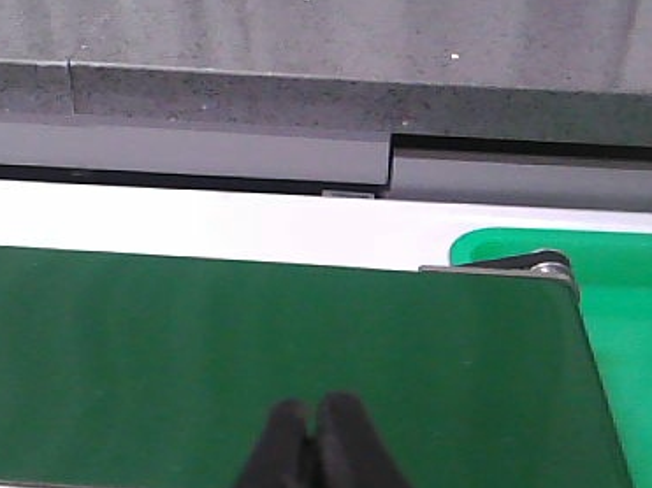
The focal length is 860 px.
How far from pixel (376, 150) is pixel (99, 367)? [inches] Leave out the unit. 12
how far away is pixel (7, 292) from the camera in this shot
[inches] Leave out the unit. 16
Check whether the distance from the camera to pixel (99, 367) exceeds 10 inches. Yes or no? yes
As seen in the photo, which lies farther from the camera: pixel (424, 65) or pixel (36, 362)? pixel (424, 65)
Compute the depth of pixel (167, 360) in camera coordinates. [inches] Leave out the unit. 15
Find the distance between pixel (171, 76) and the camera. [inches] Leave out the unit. 23
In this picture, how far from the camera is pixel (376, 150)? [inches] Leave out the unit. 24
